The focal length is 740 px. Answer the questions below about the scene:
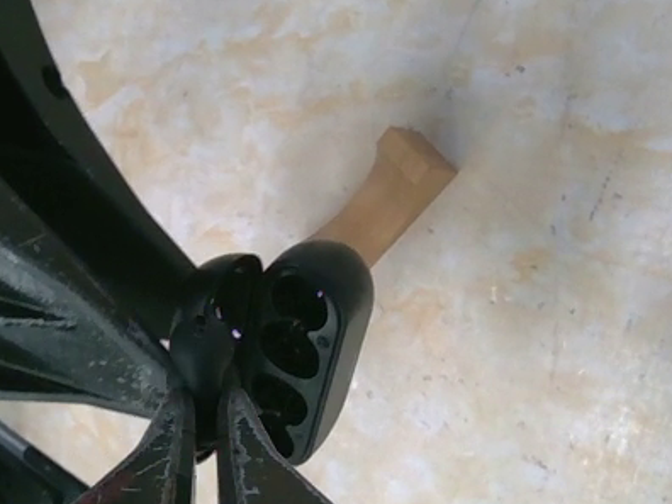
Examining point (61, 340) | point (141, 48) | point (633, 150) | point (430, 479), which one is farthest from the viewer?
point (141, 48)

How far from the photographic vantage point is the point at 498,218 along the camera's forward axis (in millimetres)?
295

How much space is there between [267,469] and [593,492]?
0.714 feet

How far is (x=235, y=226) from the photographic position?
0.364 meters

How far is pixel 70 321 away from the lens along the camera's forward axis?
159 millimetres

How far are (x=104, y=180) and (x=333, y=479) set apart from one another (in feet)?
0.699

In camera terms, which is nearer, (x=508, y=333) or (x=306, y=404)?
(x=306, y=404)

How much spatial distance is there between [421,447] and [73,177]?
0.661 ft

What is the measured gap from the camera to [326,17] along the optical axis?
332mm

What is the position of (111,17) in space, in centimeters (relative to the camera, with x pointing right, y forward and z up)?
(-12.6, 40.5, 13.1)

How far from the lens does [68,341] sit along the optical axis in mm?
162

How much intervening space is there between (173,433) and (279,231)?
0.244 meters

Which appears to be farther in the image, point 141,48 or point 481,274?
point 141,48

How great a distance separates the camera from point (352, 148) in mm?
327

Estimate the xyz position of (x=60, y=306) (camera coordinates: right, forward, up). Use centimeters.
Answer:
(-6.2, 15.7, -1.2)

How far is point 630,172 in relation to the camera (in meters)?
0.270

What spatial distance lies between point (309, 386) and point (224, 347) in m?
0.024

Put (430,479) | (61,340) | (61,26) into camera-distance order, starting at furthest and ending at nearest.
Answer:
(61,26) > (430,479) > (61,340)

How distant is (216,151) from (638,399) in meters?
0.218

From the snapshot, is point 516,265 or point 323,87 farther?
point 323,87

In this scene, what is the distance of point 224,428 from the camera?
4.59 inches

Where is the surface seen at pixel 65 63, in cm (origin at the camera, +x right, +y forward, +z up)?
(-16.2, 42.6, 11.3)

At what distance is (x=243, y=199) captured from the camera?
0.360m
